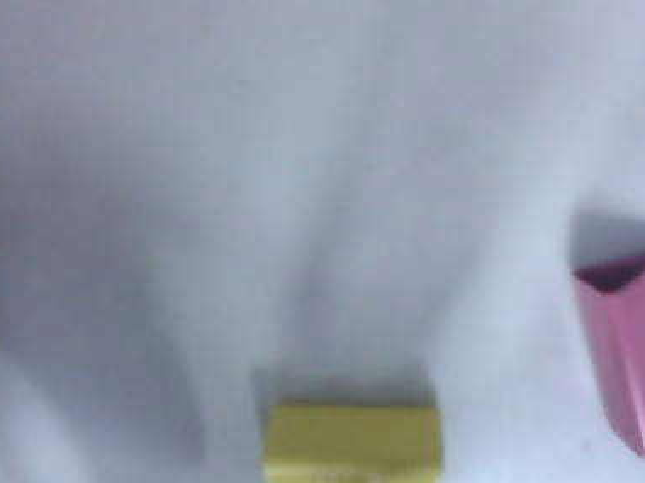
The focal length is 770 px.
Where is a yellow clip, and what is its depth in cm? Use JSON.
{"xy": [353, 456], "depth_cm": 11.0}
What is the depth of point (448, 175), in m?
0.108
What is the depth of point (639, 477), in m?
0.125
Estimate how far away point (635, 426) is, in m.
0.110
